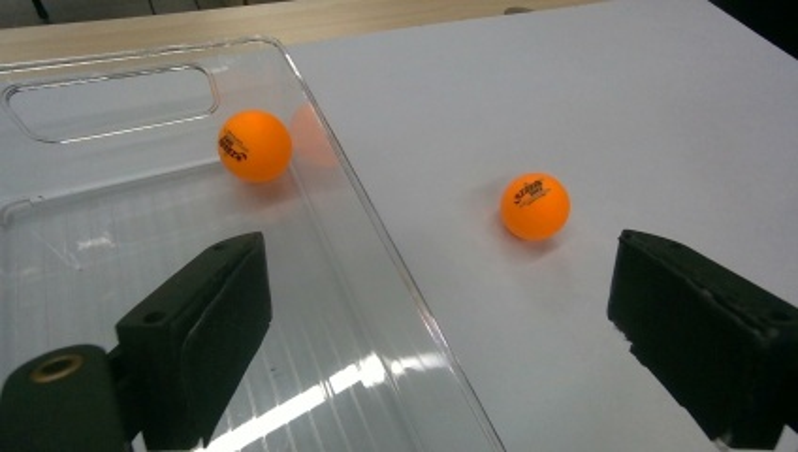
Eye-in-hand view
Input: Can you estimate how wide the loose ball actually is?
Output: Close to 3.8 centimeters.
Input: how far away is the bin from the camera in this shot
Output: Maybe 22.0 centimeters.
